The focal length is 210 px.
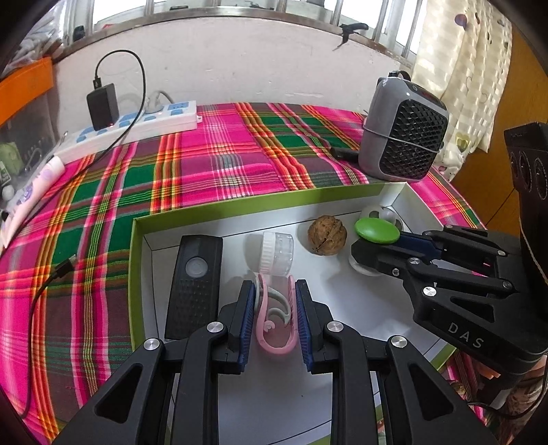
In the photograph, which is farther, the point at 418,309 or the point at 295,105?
the point at 295,105

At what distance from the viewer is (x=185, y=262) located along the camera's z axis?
0.111 meters

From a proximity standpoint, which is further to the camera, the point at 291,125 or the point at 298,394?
the point at 291,125

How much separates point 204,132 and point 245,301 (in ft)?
0.825

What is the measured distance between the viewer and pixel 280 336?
103 mm

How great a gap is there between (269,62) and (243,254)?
0.439 metres

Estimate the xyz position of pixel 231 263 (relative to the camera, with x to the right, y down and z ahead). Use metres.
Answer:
(-0.029, 0.020, 0.140)

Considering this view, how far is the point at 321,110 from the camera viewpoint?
0.397 metres

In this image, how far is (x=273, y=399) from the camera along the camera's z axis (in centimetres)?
9.0

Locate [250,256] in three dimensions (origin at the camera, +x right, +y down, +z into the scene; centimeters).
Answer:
(-1.6, 1.7, 14.5)

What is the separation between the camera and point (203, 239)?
12.2 cm

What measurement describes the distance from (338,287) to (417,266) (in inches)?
2.33

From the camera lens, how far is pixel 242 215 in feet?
0.462

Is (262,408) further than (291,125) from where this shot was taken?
No

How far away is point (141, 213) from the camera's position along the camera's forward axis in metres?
0.156

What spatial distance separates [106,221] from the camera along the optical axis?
0.479ft

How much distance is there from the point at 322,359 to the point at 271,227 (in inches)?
4.29
